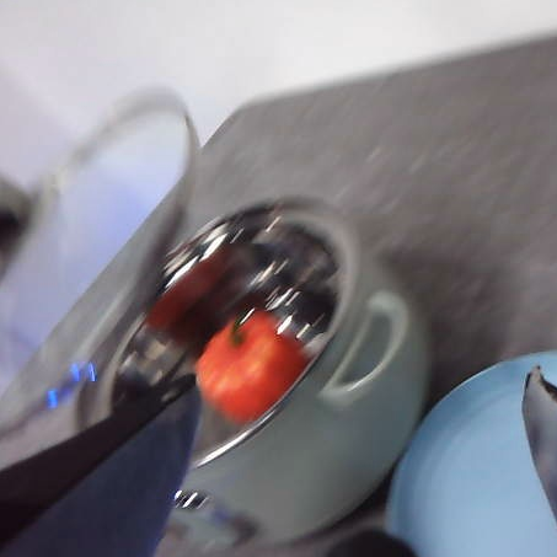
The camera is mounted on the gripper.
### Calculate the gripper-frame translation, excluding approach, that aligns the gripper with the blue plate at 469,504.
Right by 6.9 centimetres, down by 19.1 centimetres

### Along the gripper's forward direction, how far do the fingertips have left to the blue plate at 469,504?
16.6 centimetres

